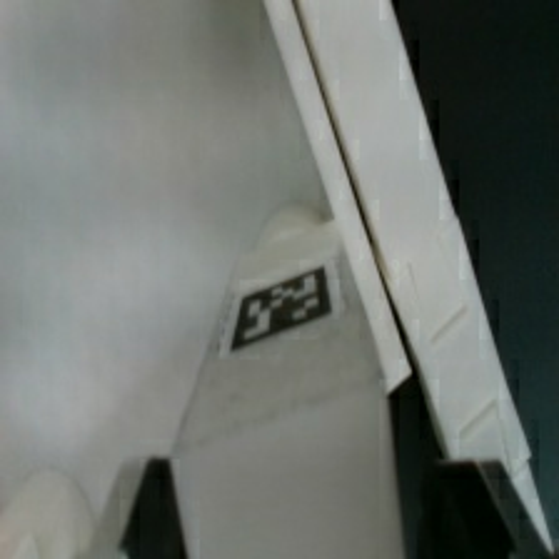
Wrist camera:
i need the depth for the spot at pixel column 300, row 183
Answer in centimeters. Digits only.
14.0

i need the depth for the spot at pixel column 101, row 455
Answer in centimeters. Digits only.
15.8

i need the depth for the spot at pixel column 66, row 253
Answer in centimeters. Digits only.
14.6

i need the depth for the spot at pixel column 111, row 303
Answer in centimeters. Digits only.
14.8

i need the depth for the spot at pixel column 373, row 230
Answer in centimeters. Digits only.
11.5

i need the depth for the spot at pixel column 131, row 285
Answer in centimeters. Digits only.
14.7

